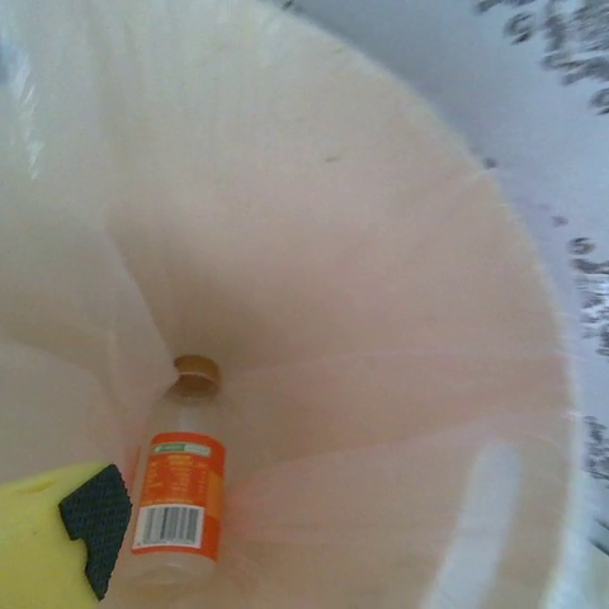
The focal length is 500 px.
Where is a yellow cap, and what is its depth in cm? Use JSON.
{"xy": [199, 373], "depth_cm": 33.9}
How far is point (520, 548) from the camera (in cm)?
16.5
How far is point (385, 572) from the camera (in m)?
0.22
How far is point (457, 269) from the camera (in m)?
0.24
